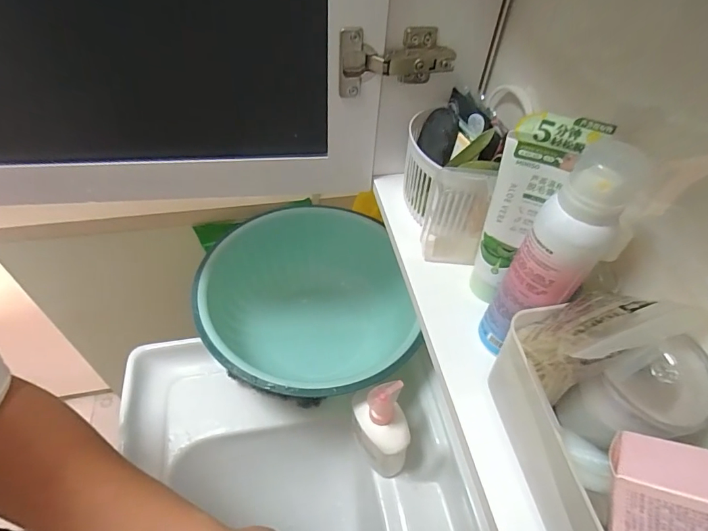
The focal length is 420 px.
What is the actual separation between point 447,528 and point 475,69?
577 millimetres

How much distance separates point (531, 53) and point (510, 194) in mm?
191

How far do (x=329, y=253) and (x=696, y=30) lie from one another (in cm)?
54.8

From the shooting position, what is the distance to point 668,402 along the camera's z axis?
236mm

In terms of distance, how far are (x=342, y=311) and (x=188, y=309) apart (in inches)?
19.49

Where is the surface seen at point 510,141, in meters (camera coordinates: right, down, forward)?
(0.106, -0.084, 0.285)

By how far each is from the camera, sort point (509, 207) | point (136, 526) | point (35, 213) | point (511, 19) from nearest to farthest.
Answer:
point (509, 207) < point (136, 526) < point (511, 19) < point (35, 213)

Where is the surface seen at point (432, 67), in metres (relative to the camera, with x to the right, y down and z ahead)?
(0.073, -0.183, 0.388)

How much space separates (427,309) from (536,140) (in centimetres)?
17.3

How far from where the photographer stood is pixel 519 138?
282mm

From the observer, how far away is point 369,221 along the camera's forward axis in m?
0.732

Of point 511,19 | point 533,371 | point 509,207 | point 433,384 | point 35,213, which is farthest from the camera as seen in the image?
point 35,213

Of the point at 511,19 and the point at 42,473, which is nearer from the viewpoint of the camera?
the point at 42,473

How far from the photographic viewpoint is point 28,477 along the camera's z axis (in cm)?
32.8

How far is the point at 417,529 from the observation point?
587 mm

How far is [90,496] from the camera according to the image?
1.123ft

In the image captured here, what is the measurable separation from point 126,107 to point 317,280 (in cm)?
44.2

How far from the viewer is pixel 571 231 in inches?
9.54

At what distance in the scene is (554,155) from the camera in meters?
0.281

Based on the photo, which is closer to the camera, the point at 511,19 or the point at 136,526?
the point at 136,526

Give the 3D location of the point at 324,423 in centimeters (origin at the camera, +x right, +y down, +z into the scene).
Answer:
(-4.5, 24.4, 65.0)

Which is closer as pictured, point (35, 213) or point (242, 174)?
point (242, 174)

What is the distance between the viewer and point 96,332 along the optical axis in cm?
102.7
